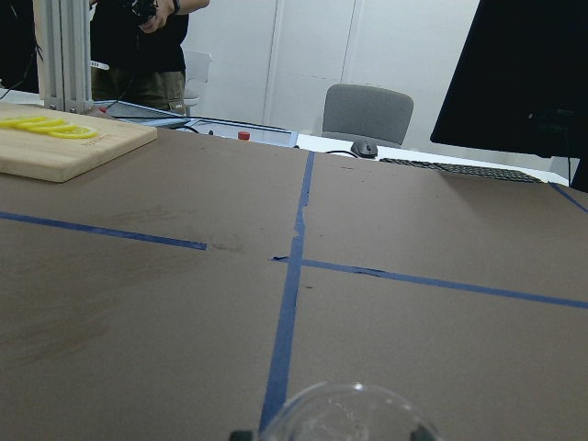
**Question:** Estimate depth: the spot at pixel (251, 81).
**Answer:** 2.523 metres

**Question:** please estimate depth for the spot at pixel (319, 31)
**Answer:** 2.402 metres

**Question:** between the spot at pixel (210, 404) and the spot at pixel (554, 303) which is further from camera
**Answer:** the spot at pixel (554, 303)

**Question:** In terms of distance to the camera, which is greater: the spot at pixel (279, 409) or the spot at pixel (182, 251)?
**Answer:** the spot at pixel (182, 251)

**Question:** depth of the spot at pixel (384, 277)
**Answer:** 0.335 metres

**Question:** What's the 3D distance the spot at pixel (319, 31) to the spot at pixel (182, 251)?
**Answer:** 2.352 metres

